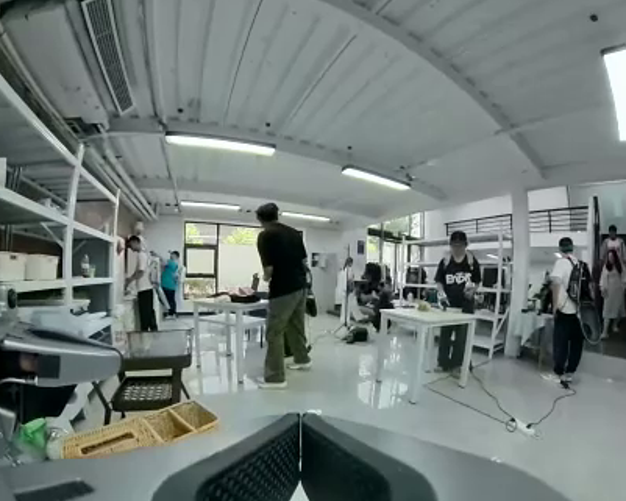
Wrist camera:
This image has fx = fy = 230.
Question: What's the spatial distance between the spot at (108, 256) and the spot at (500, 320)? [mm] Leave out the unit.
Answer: 5420

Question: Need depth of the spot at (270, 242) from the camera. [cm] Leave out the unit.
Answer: 209.3

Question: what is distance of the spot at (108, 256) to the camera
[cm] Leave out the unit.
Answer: 211.5

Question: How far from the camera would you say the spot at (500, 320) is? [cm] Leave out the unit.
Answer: 306.2

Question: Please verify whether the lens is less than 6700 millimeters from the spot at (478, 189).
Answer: Yep.

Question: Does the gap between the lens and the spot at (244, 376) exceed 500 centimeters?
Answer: Nope.

